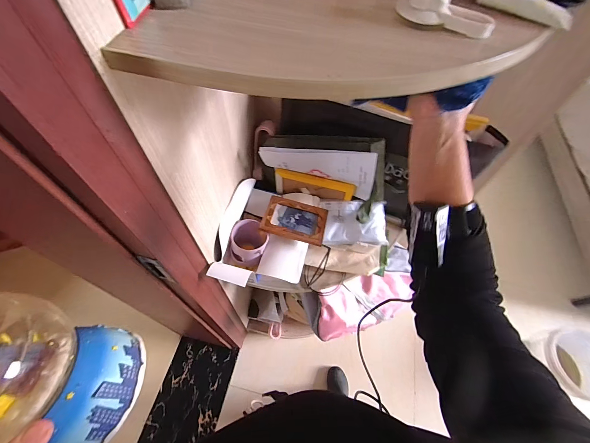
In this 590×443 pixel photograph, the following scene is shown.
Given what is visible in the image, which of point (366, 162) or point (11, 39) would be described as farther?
point (366, 162)

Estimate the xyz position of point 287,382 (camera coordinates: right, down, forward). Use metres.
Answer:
(-0.033, 0.722, 1.253)

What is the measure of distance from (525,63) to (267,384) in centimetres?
136.7

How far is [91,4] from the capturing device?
23.9 cm

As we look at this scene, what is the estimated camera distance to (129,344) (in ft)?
0.807

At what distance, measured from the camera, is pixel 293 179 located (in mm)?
746

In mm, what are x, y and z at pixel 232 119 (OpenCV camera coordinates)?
(-131, -215, 587)

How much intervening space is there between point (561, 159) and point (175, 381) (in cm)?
196.8

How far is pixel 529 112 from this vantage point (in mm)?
552

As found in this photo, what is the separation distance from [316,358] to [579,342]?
982mm

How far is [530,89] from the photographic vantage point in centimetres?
51.8

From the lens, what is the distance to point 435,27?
0.964ft

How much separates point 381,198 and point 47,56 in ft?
2.158

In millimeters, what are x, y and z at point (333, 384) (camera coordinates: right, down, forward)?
(167, 705, 1209)

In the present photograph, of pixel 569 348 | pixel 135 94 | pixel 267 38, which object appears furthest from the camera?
pixel 569 348

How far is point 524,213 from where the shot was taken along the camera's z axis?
134.7cm

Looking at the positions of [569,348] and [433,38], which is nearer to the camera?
[433,38]

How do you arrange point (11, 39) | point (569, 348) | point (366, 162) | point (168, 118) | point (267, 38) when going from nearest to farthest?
point (11, 39), point (267, 38), point (168, 118), point (366, 162), point (569, 348)

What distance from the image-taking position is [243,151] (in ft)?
2.294

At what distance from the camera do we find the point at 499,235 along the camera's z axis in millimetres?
1491

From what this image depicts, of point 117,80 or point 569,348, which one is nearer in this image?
point 117,80

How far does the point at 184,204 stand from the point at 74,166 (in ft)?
0.655

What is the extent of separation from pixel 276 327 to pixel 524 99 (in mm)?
1115
